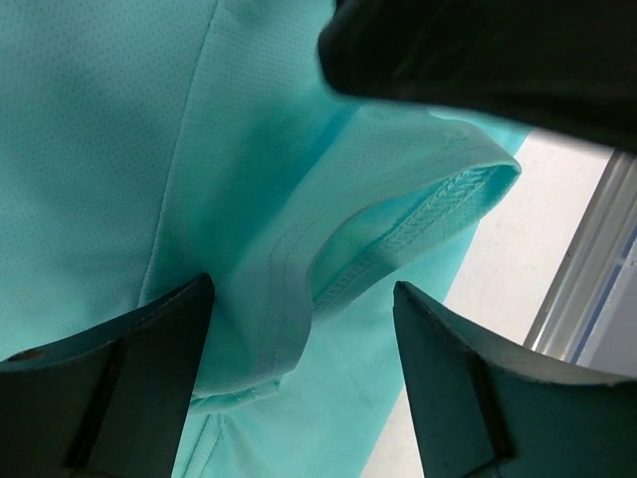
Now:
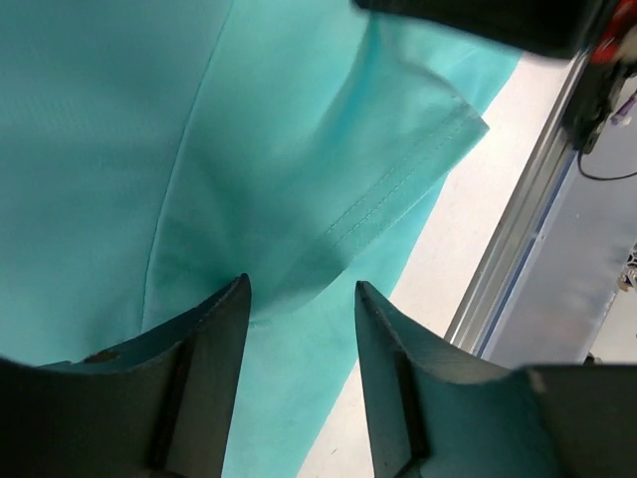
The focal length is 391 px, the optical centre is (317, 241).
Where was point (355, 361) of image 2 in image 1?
[390, 416]
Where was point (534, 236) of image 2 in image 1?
[621, 262]
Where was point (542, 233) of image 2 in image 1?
[631, 259]
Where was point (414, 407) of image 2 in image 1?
on the gripper
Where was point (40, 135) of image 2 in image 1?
[39, 250]
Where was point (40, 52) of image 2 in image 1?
[31, 184]
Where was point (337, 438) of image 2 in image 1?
out of view
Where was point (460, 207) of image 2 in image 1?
[508, 246]
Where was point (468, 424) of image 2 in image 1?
on the gripper
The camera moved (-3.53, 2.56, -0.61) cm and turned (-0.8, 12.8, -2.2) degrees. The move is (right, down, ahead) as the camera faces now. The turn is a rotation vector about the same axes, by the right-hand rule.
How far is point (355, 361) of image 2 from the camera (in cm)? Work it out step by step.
Same point in image 1: (390, 416)
Lens distortion: small
With the camera's turn undone = (390, 416) rotated by (0.8, -12.8, 2.2) degrees = (295, 408)
Disparity in x = 295 - 355 = -60 px
Pixels from centre = 295 - 317 = -22 px
Depth = (focal length · move right - pixels from centre · move ahead) / disparity = (391 · (-3.53) - (-22) · (-0.61)) / (-60) = (-1380.23 - 13.42) / (-60) = -1393.65 / (-60) = 23.2 cm
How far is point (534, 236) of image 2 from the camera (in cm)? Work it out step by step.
Same point in image 1: (621, 262)
Lens distortion: small
With the camera's turn undone = (621, 262) rotated by (0.8, -12.8, 2.2) degrees = (499, 263)
Disparity in x = 499 - 534 = -35 px
Pixels from centre = 499 - 317 = 182 px
Depth = (focal length · move right - pixels from centre · move ahead) / disparity = (391 · (-3.53) - 182 · (-0.61)) / (-35) = (-1380.23 - (-111.02)) / (-35) = -1269.21 / (-35) = 36.3 cm
